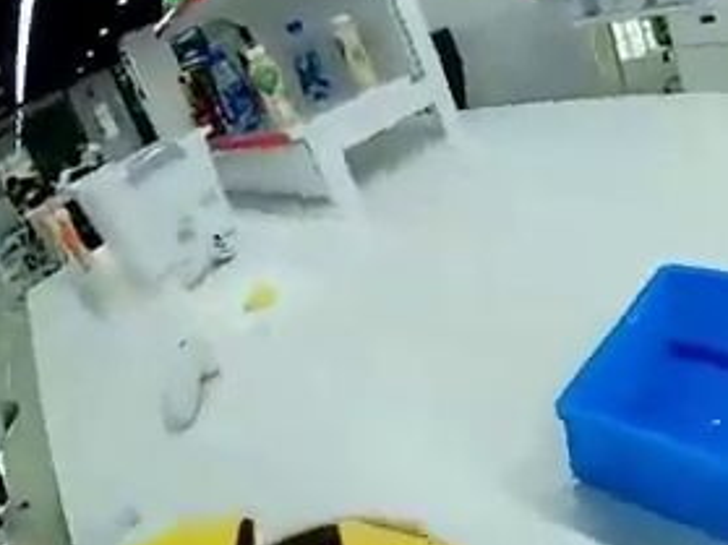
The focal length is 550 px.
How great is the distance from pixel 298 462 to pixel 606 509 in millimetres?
262

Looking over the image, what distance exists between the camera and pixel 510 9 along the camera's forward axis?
263.0 cm

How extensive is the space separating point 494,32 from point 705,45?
1170mm

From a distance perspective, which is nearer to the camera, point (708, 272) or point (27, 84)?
point (708, 272)

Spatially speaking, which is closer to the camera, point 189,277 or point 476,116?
point 189,277

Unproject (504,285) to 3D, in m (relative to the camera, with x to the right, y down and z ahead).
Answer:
(0.156, 0.015, 0.593)

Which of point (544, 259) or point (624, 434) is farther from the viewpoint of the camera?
point (544, 259)

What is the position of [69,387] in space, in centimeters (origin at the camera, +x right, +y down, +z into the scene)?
(-45.1, 18.4, 75.1)

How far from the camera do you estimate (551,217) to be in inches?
27.12

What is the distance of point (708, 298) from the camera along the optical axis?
13.95 inches

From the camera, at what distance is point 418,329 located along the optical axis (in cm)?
57.9

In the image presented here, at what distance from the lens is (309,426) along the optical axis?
497 mm

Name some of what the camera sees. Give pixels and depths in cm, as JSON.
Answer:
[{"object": "white table", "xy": [523, 306], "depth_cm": 54.7}]

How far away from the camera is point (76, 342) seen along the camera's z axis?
0.910 m

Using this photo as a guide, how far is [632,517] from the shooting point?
0.294 metres

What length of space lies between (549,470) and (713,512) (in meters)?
0.133

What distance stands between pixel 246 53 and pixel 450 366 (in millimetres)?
845

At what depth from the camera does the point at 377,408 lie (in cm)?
48.9
